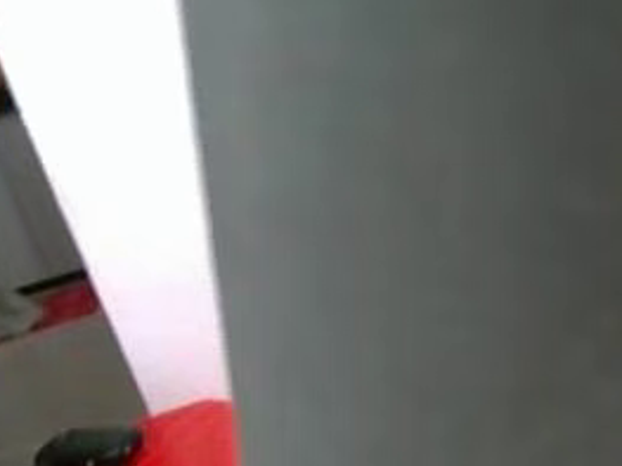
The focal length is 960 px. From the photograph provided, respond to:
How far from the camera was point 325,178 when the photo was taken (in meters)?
0.05

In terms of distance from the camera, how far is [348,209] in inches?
1.89

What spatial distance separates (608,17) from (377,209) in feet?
0.05

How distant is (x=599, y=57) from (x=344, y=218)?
0.59 inches

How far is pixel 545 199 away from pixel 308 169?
0.041ft

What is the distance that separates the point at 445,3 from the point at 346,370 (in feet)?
0.07

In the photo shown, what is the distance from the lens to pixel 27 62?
885 mm

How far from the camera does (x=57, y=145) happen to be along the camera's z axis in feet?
2.95

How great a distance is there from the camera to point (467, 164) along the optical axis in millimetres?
44

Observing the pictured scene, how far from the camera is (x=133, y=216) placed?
2.971ft

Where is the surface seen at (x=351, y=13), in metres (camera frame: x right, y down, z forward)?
(0.002, -0.010, 0.045)

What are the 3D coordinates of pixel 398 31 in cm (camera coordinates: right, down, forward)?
(0.4, -0.9, 4.4)

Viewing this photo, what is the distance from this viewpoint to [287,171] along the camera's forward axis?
0.164 ft

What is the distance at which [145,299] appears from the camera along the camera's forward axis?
0.93 meters

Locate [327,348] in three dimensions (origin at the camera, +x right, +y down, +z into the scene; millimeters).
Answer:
(1, 6, 51)

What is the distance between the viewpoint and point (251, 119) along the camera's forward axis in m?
0.05
